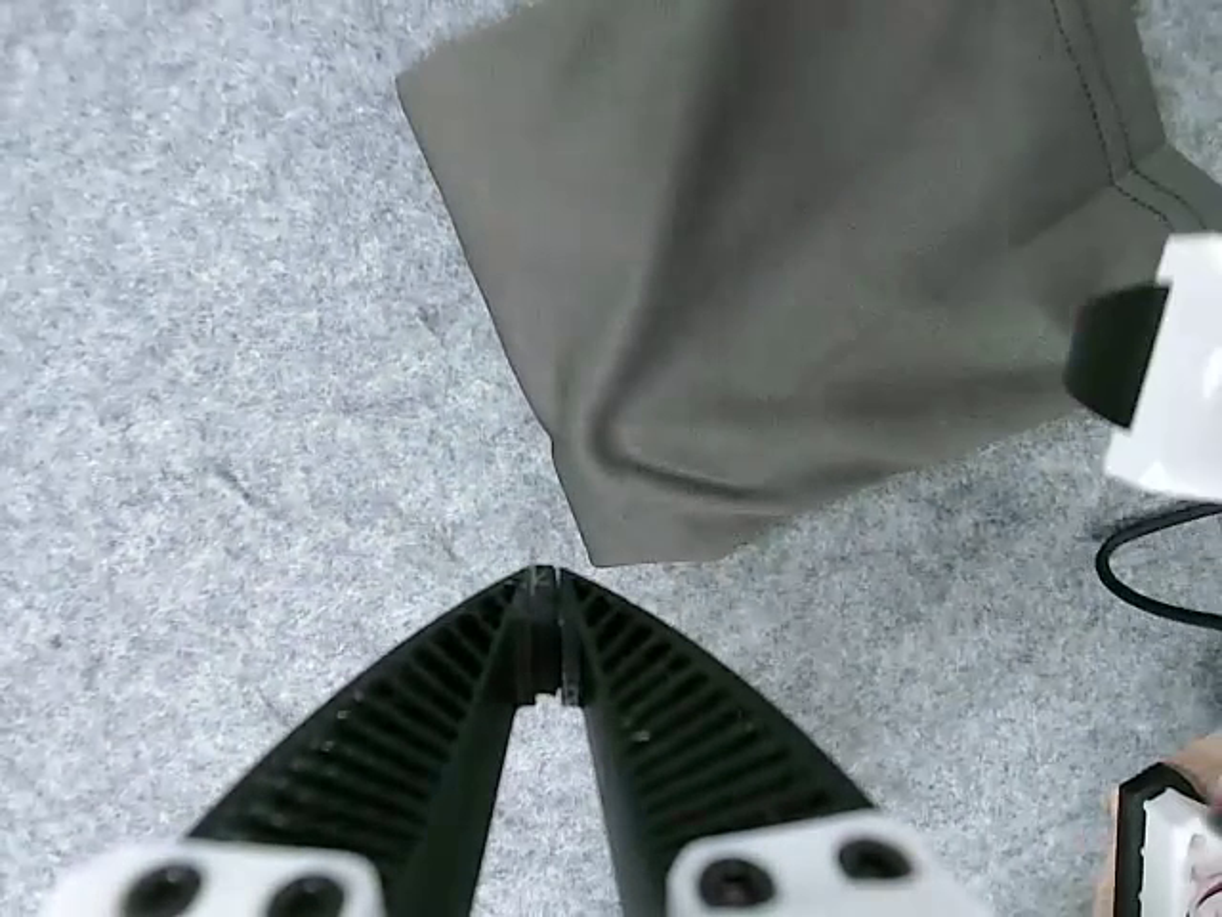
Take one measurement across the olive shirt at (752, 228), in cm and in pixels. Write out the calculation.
Actual span ≈ 18.4 cm
Edge pixels: (499, 332), (1146, 67)
Span in pixels = √((1146 − 499)² + (332 − 67)²) = 699 px
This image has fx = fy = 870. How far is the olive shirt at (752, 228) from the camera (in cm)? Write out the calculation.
Distance = focal length × actual span / span in pixels = 870 × 18.4 / 699 = 22.9 cm
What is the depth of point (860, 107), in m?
0.232
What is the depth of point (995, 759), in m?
0.259
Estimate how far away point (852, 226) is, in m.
0.236
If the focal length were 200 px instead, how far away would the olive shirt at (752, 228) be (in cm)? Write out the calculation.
Distance = focal length × actual span / span in pixels = 200 × 18.4 / 699 = 5.3 cm
